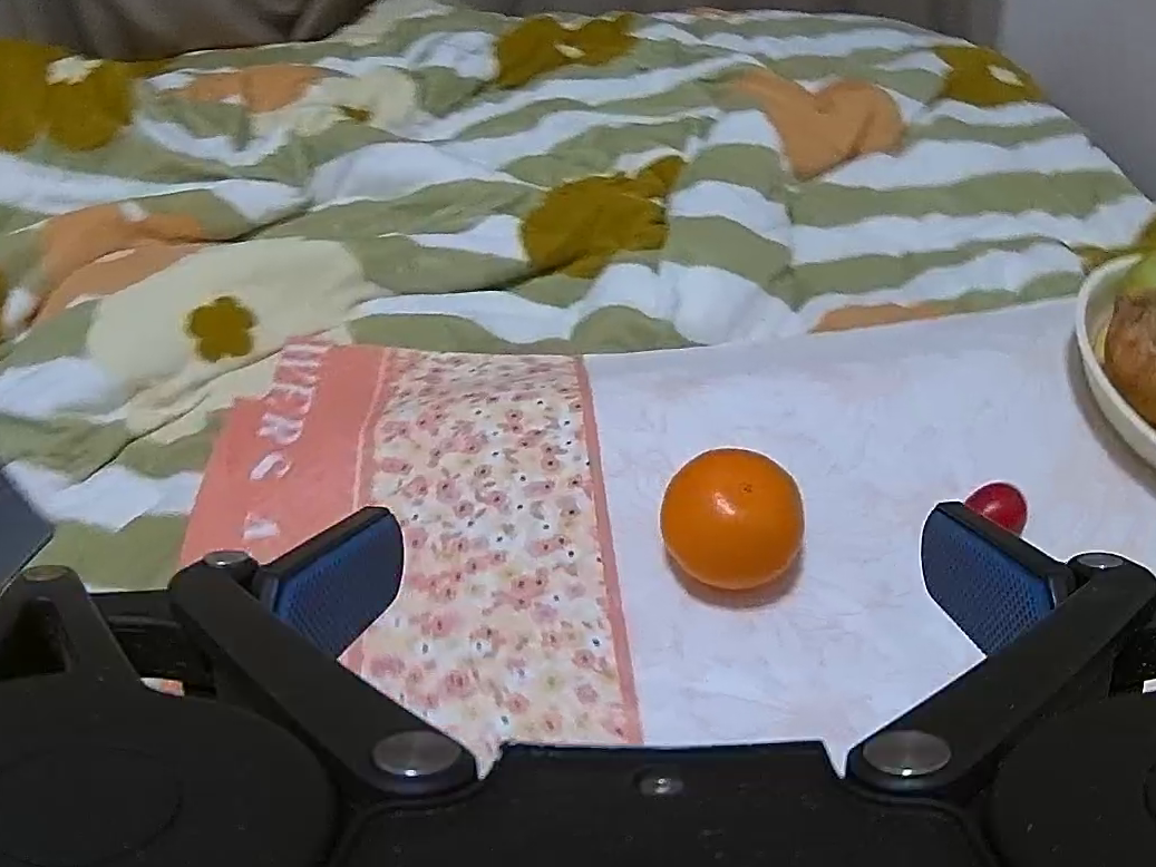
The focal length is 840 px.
deeper object, the orange vs the white bowl: The white bowl.
the pale cloth camera distance: 40.6 centimetres.
the orange real width: 5.8 centimetres.
